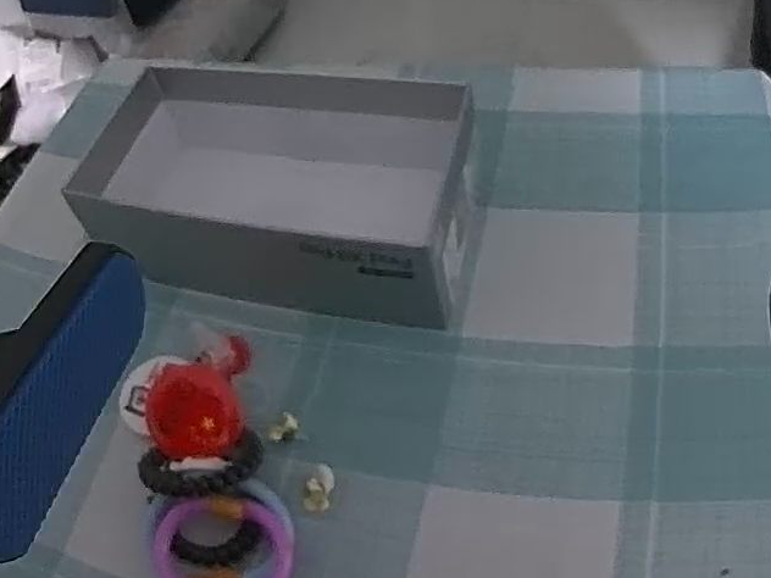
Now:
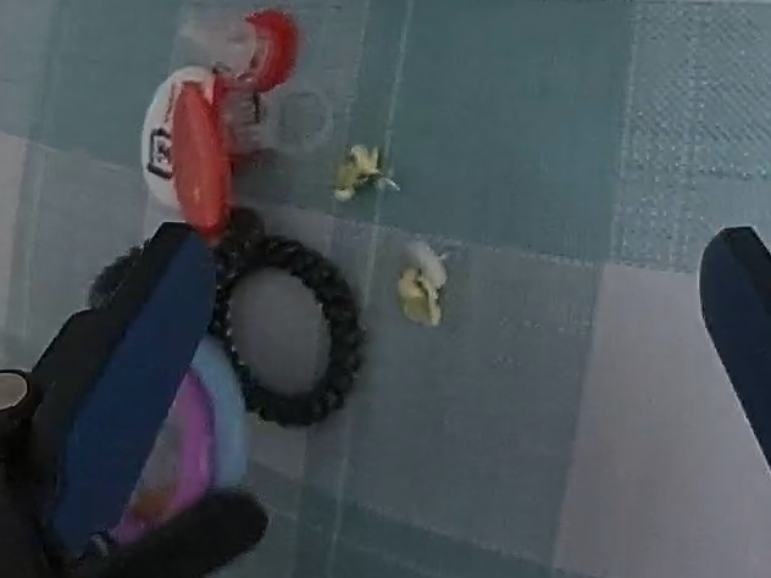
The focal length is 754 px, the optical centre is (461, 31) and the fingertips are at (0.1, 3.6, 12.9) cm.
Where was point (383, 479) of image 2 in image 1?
out of view
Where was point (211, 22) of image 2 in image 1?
[192, 333]
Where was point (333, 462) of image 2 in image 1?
out of view
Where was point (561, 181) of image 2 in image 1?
[407, 444]
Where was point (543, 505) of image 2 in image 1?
out of view
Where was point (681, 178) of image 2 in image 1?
[475, 445]
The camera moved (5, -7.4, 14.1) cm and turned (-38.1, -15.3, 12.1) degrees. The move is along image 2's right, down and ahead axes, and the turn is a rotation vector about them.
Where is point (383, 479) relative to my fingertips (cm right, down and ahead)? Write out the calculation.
Match in image 1: out of view, so can't triangulate
Depth ≈ 16.3 cm
Right of the camera ≈ -1.9 cm
Down from the camera ≈ 11.2 cm
From the fingertips = (right, down, depth) - fingertips = (-1.9, 11.2, 16.3) - (0.1, 3.6, 12.9) = (-2.0, 7.6, 3.4) cm
Between the fingers? no
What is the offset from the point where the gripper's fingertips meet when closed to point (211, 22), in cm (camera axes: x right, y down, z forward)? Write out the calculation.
Match in image 1: (192, 333)
Lens distortion: too large to triangulate
Depth ≈ 21.9 cm
Right of the camera ≈ -7.6 cm
Down from the camera ≈ -0.3 cm
From the fingertips = (right, down, depth) - fingertips = (-7.6, -0.3, 21.9) - (0.1, 3.6, 12.9) = (-7.7, -3.9, 9.0) cm
Between the fingers? no
